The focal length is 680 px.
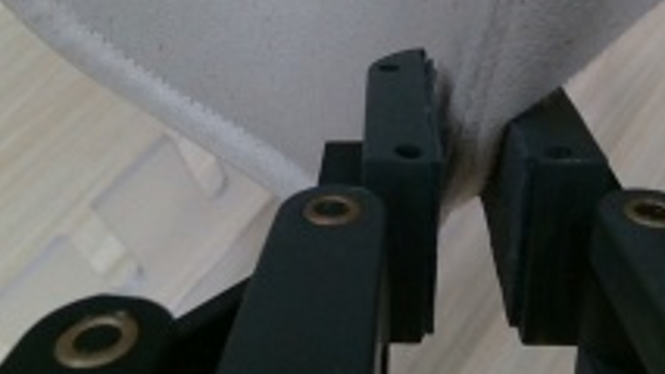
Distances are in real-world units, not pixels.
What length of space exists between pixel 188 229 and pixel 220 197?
0.019 meters

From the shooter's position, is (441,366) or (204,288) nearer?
(441,366)

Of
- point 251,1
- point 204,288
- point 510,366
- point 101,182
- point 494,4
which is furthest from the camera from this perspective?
point 101,182

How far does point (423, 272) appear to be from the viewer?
8.6cm

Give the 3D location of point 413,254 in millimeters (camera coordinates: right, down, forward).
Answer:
(10, 8, 85)

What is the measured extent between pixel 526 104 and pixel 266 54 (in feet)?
0.262

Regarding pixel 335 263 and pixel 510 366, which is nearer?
pixel 335 263

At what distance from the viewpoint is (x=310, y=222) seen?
7.6cm

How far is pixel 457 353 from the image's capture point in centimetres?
22.4

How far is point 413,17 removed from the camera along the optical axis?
12.0 cm

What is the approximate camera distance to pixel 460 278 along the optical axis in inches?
9.26

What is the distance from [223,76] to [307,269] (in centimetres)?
10.5

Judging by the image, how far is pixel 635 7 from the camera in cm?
8.2

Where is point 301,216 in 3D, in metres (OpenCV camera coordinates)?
(-0.003, 0.003, 0.077)

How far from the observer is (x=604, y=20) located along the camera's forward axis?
83 mm

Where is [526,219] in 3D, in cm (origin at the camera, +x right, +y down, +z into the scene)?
(2.5, 0.4, 8.5)

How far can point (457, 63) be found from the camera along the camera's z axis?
0.104 m

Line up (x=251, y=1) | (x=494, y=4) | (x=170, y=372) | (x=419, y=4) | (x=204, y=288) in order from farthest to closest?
(x=204, y=288), (x=251, y=1), (x=419, y=4), (x=494, y=4), (x=170, y=372)

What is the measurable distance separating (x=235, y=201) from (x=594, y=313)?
19.3cm

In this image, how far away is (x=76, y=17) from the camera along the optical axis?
6.48 inches

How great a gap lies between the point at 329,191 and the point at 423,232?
13 mm

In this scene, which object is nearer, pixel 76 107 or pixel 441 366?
pixel 441 366

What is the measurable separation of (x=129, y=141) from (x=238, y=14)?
14.3 centimetres
